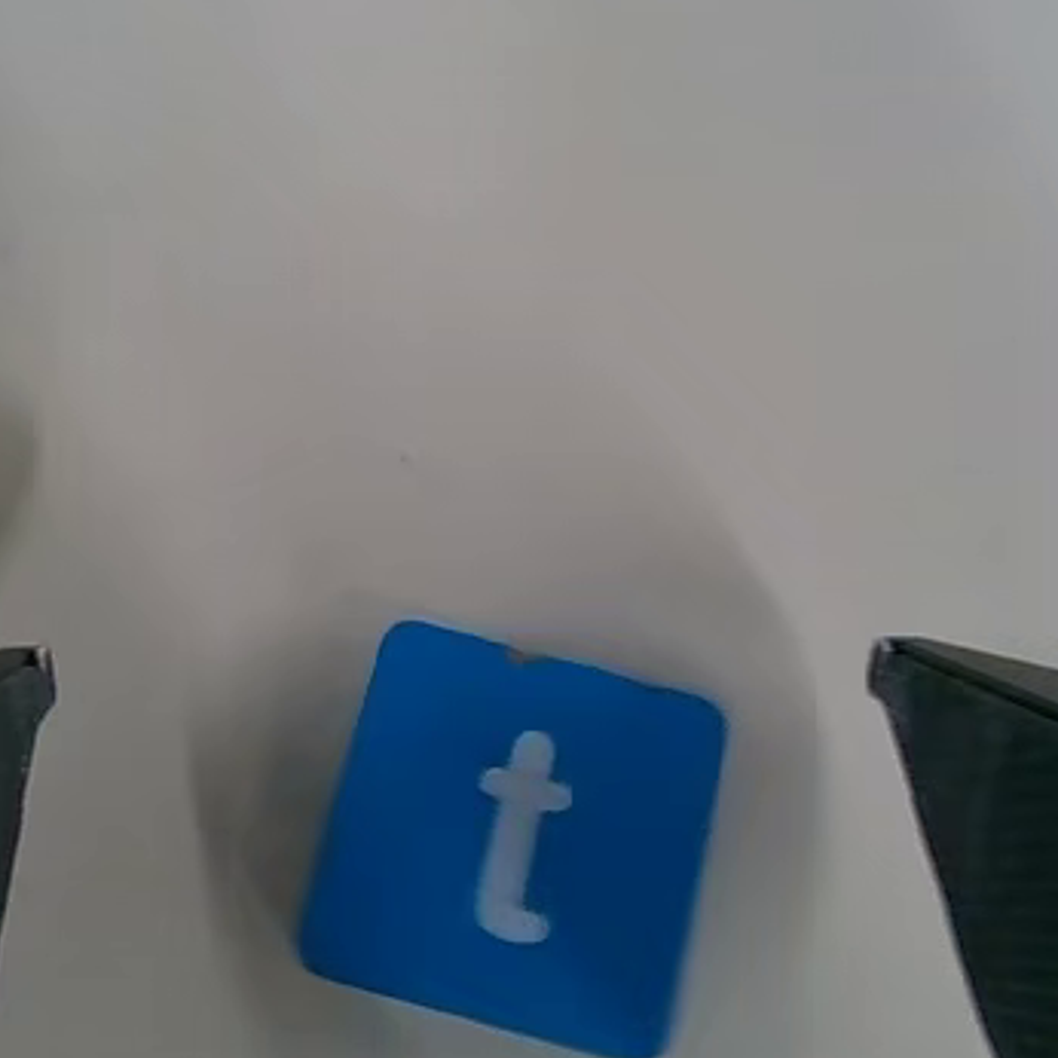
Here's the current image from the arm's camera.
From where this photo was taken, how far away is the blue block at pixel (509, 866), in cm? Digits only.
11.3
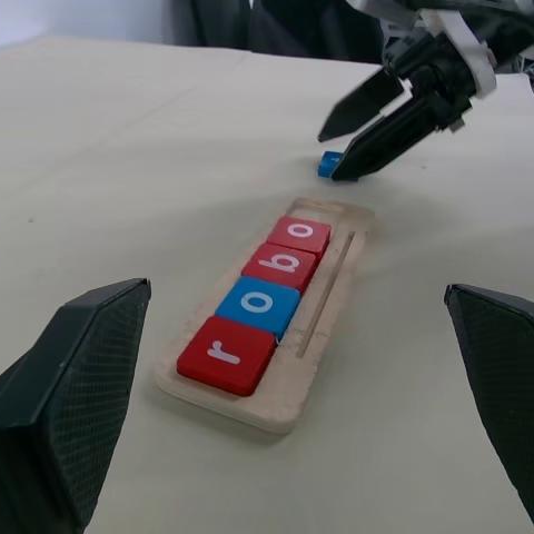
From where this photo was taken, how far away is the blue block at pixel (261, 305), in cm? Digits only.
19.7
